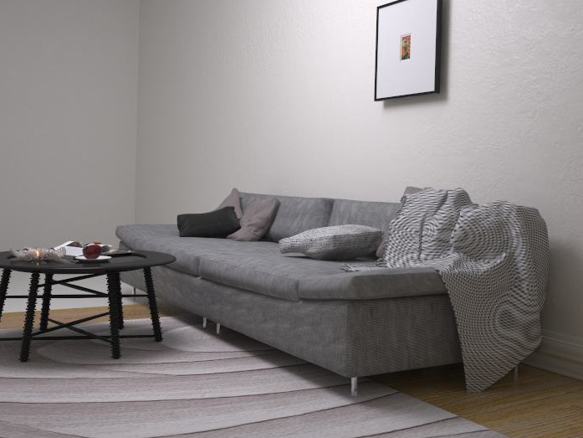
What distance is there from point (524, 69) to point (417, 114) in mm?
827

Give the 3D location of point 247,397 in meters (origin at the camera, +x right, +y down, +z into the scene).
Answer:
(-0.17, 0.68, 2.87)

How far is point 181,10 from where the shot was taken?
7497mm

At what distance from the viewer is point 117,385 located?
3015 millimetres

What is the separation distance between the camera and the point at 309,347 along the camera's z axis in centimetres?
304

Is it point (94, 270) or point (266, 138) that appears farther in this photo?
point (266, 138)

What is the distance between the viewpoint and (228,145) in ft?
21.3

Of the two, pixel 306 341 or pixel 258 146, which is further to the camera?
pixel 258 146

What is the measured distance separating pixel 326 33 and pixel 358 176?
1.08m

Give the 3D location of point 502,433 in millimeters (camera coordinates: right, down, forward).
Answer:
(720, 730, 2522)

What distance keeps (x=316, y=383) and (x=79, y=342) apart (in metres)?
1.37

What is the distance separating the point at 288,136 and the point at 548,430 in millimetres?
3401

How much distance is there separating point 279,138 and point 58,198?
12.0 ft

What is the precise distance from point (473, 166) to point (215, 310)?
60.4 inches

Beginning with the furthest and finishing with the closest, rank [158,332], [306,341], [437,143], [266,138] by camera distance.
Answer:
1. [266,138]
2. [437,143]
3. [158,332]
4. [306,341]

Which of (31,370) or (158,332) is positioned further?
(158,332)

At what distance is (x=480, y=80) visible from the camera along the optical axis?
3.77 metres

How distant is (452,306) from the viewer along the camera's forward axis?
2963 millimetres

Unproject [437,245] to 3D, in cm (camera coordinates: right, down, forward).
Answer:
(65, 12, 325)

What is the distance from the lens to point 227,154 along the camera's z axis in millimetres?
6517

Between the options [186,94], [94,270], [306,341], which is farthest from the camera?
[186,94]

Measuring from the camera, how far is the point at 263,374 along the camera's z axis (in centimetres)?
321

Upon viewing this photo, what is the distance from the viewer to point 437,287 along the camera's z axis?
2942 mm
